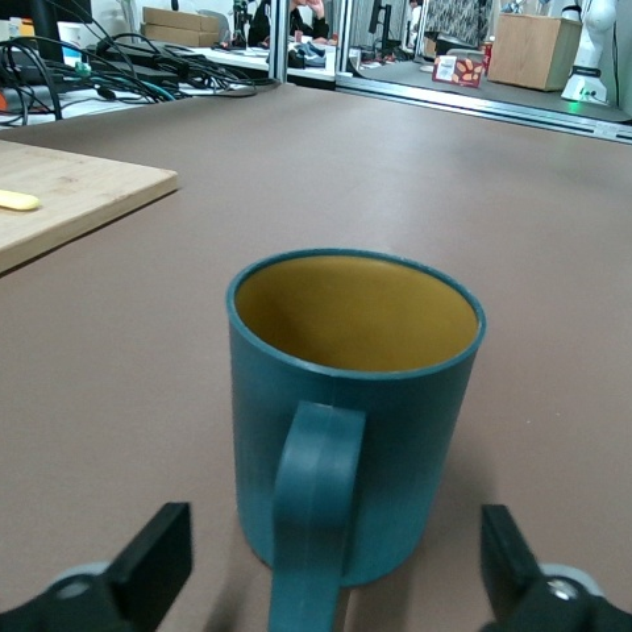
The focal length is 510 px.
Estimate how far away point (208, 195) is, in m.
0.516
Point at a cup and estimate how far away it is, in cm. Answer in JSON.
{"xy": [354, 410], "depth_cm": 13.0}
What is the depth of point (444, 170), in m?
0.749
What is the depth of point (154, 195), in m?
0.478
